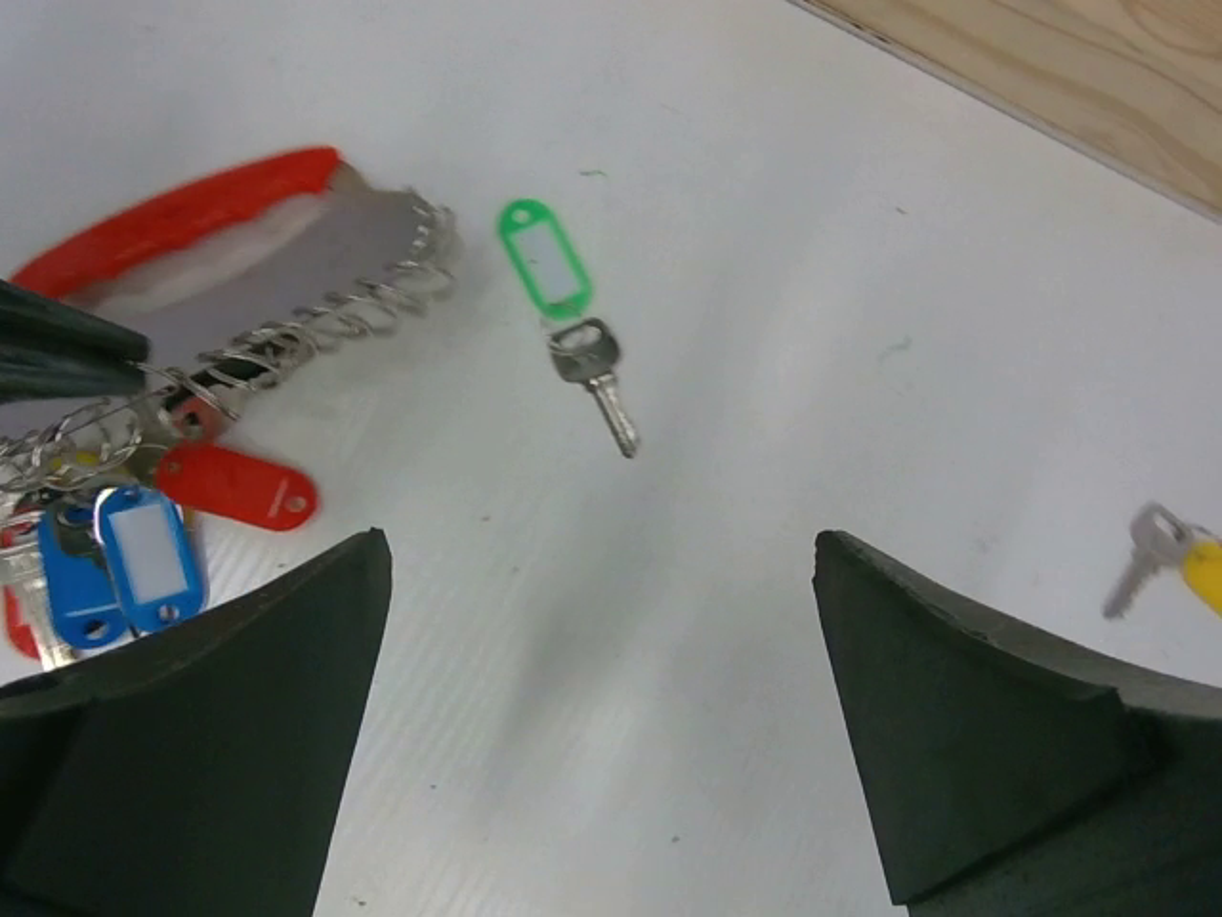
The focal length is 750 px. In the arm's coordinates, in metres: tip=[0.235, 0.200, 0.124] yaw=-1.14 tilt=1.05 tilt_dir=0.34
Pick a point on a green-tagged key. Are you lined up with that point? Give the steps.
Green-tagged key: at (545, 258)
Where the gripper would land if it went straight down: (556, 558)
Offset right in the image ≈ -0.005 m
Offset up in the image ≈ 0.108 m
Image right, in the arm's axes = (cos(yaw), sin(yaw)) = (cos(-1.14), sin(-1.14)) = (0.418, -0.909)
Image up, in the arm's axes = (-sin(yaw), cos(yaw)) = (0.909, 0.418)
Move = offset right * image right + offset up * image up = -0.005 * (0.418, -0.909) + 0.108 * (0.909, 0.418) = (0.096, 0.050) m
Target = tip + move = (0.235, 0.200) + (0.096, 0.050) = (0.331, 0.250) m
Length of the move = sqrt(0.096^2 + 0.050^2) = 0.108 m
Lined up (within 0.02 m)? 0.108 >= 0.02, so no
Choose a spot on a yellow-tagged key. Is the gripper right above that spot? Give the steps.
Yellow-tagged key: at (1203, 564)
Where the gripper would land if it went straight down: (556, 558)
Offset right in the image ≈ 0.261 m
Offset up in the image ≈ -0.003 m
Image right, in the arm's axes = (cos(yaw), sin(yaw)) = (cos(-1.14), sin(-1.14)) = (0.418, -0.909)
Image up, in the arm's axes = (-sin(yaw), cos(yaw)) = (0.909, 0.418)
Move = offset right * image right + offset up * image up = 0.261 * (0.418, -0.909) + (-0.003) * (0.909, 0.418) = (0.106, -0.239) m
Target = tip + move = (0.235, 0.200) + (0.106, -0.239) = (0.341, -0.039) m
Length of the move = sqrt(0.106^2 + (-0.239)^2) = 0.261 m
Lined up (within 0.02 m)? 0.261 >= 0.02, so no
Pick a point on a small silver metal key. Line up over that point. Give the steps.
Small silver metal key: at (583, 352)
Where the gripper would land if it went straight down: (556, 558)
Offset right in the image ≈ 0.009 m
Offset up in the image ≈ 0.073 m
Image right, in the arm's axes = (cos(yaw), sin(yaw)) = (cos(-1.14), sin(-1.14)) = (0.418, -0.909)
Image up, in the arm's axes = (-sin(yaw), cos(yaw)) = (0.909, 0.418)
Move = offset right * image right + offset up * image up = 0.009 * (0.418, -0.909) + 0.073 * (0.909, 0.418) = (0.070, 0.022) m
Target = tip + move = (0.235, 0.200) + (0.070, 0.022) = (0.305, 0.222) m
Length of the move = sqrt(0.070^2 + 0.022^2) = 0.073 m
Lined up before moving (within 0.02 m)? 0.073 >= 0.02, so no
